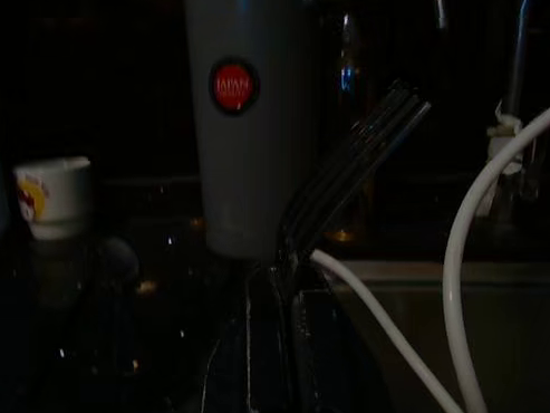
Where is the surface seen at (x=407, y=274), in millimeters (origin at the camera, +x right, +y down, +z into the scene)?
(126, 64, 437)

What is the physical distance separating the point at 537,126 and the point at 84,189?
440 mm

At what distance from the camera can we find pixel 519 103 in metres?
0.437

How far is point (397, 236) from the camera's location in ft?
1.544

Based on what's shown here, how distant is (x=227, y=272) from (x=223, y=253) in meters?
0.032

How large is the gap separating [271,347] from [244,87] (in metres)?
0.326

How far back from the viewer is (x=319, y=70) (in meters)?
0.405

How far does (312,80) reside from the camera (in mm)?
398

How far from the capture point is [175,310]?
1.065 ft

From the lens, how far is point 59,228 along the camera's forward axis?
484 mm

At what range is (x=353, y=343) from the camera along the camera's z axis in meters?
0.077

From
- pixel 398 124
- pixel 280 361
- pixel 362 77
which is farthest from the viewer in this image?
pixel 362 77

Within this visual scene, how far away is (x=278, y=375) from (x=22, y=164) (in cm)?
54.4

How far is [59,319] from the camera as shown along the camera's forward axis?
0.309m

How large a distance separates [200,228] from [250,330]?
44.4 cm

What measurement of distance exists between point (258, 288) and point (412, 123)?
4.6 cm

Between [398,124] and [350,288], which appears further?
[350,288]

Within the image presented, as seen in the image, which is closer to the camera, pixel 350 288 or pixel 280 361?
pixel 280 361

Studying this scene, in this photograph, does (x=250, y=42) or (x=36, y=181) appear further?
(x=36, y=181)

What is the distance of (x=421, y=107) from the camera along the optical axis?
0.306ft

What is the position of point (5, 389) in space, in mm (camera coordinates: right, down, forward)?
(-148, 100, 233)

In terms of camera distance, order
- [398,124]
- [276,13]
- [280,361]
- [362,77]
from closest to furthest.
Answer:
[280,361] < [398,124] < [276,13] < [362,77]

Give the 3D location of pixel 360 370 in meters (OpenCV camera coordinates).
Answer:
(0.014, 0.026, 0.073)
